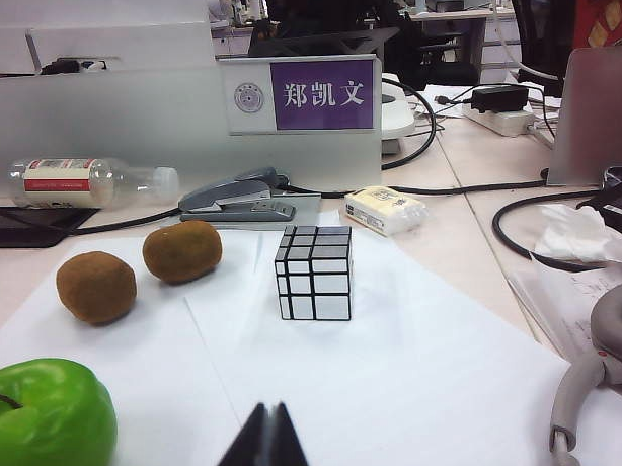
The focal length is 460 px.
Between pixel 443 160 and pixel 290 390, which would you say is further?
pixel 443 160

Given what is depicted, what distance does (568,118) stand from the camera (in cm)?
54.5

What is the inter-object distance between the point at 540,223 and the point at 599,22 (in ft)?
0.916

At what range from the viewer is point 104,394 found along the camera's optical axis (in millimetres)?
252

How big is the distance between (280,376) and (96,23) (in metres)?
0.635

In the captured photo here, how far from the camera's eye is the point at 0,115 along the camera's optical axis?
24.13 inches

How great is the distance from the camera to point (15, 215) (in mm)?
560

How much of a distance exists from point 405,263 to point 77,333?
293mm

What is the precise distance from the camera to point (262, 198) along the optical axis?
1.757 feet

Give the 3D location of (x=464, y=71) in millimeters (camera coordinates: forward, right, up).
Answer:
(3328, 1107, 1166)

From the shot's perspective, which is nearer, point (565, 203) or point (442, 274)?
point (442, 274)

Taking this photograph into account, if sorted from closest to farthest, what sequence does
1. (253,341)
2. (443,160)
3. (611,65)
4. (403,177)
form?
(253,341) < (611,65) < (403,177) < (443,160)

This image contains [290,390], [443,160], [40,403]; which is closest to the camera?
[40,403]

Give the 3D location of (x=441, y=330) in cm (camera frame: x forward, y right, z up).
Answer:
(35.3, 10.0, -7.5)

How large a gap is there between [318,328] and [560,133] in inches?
15.77

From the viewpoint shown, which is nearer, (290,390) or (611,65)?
(290,390)

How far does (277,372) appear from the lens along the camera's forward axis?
0.326 m

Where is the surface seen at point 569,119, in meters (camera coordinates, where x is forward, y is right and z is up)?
(0.545, 0.306, 0.135)

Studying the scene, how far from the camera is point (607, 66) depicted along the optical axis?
51.0 centimetres

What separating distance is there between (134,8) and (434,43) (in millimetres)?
3223

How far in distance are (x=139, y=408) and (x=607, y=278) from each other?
0.383 meters

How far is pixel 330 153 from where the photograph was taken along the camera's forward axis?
1.919ft

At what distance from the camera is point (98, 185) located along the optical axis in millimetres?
580
